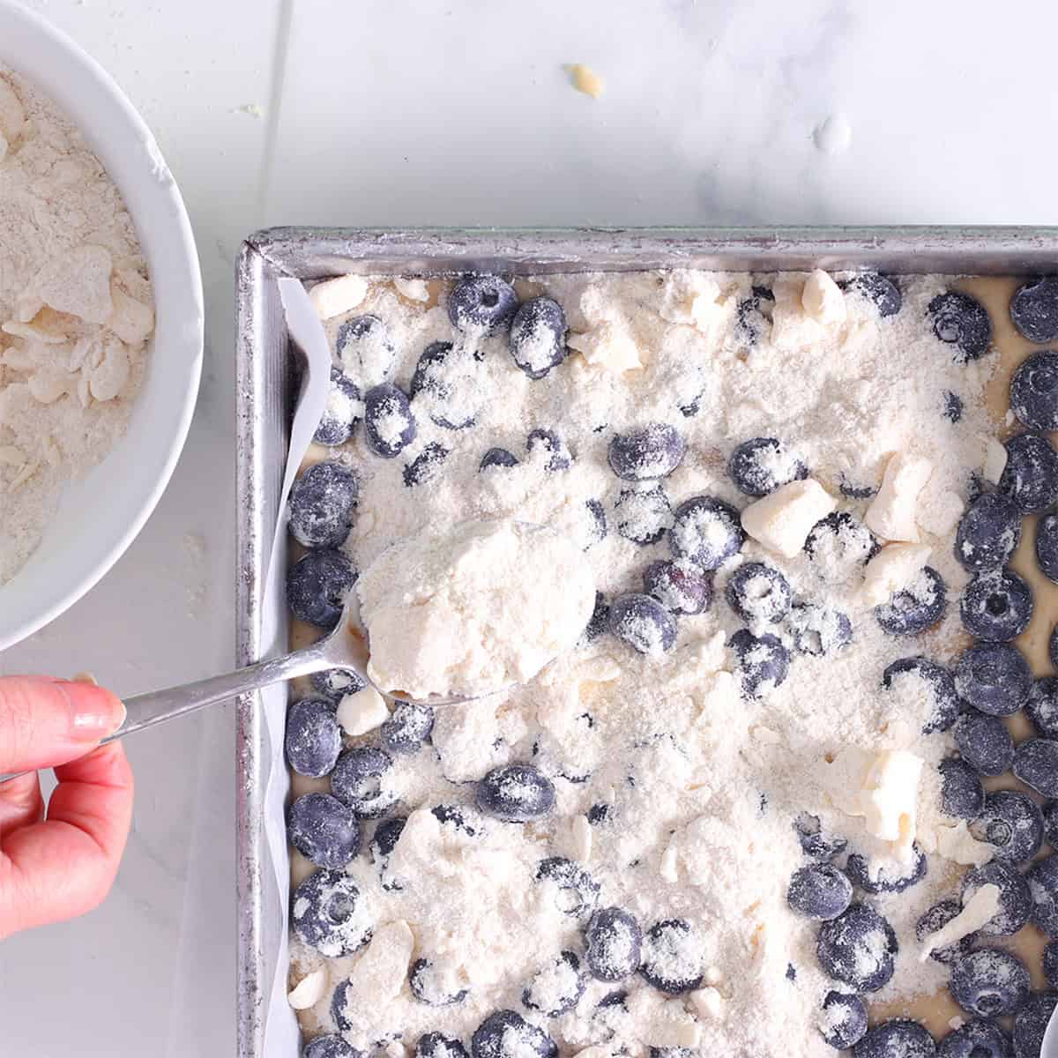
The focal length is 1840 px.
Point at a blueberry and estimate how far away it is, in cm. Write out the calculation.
Location: (330, 914)
Edge pixels: (309, 875), (353, 952)
Size in the image = √((353 − 309)² + (952 − 875)²) = 89 px
Physical size ≈ 1.7 cm
Distance from the camera = focal length × physical size ÷ size in the image = 1840 × 1.7 ÷ 89 = 35.1 cm
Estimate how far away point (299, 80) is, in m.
0.376
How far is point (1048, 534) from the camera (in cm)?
34.6
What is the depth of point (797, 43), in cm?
37.5
